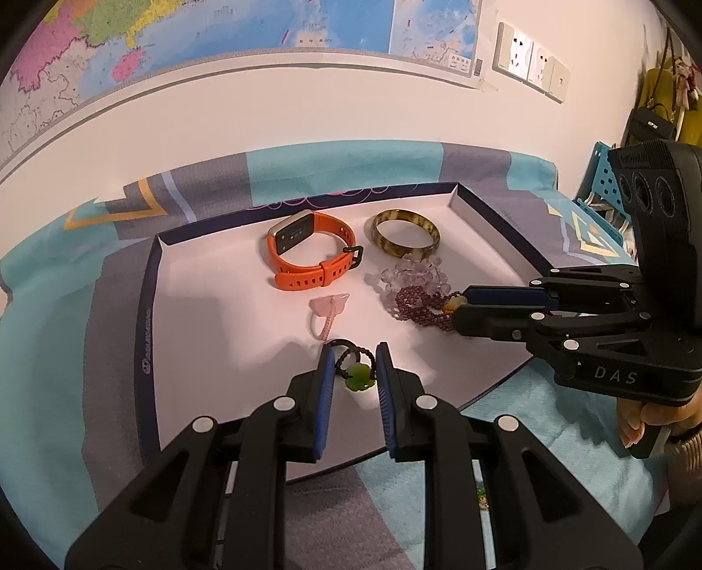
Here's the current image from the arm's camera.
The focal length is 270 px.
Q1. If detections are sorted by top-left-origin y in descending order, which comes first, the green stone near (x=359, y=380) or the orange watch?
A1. The green stone

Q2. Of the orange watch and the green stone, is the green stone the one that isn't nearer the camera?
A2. No

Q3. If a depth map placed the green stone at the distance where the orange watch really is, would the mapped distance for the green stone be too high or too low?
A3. Too high

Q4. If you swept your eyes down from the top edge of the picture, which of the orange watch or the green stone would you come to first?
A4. The orange watch

